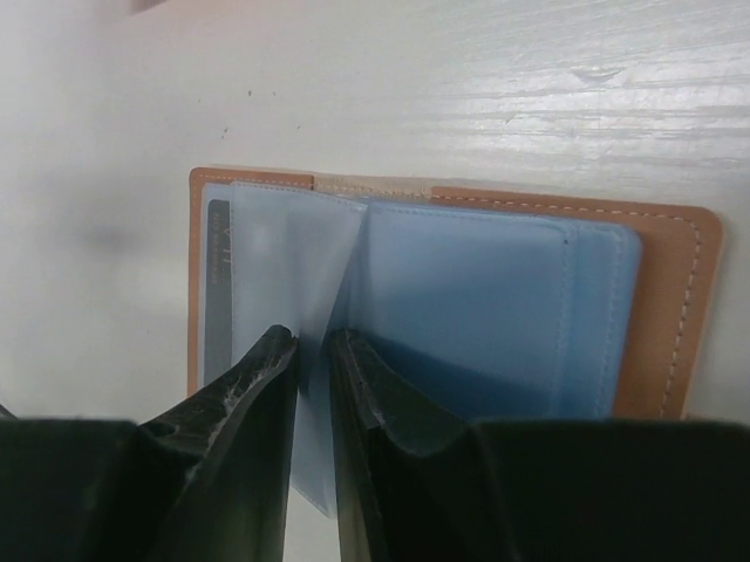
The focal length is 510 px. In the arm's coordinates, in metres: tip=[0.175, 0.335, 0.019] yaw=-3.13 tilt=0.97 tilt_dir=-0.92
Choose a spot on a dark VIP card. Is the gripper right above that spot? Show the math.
Dark VIP card: pixel (218, 330)
Spot straight below the gripper: (326, 337)
Error right in the picture ≈ -0.056 m
Error up in the picture ≈ -0.008 m
Picture right, in the arm's axes = (cos(yaw), sin(yaw)) = (cos(-3.13), sin(-3.13)) = (-1.000, -0.012)
Picture up, in the arm's axes = (-sin(yaw), cos(yaw)) = (0.012, -1.000)
Move = error right × picture right + error up × picture up = -0.056 × (-1.000, -0.012) + (-0.008) × (0.012, -1.000) = (0.056, 0.009) m
Goal = tip + move = (0.175, 0.335) + (0.056, 0.009) = (0.231, 0.344) m
Distance to move = √(0.056² + 0.009²) = 0.057 m
Lined up (within 0.02 m)? 0.057 ≥ 0.02, so no
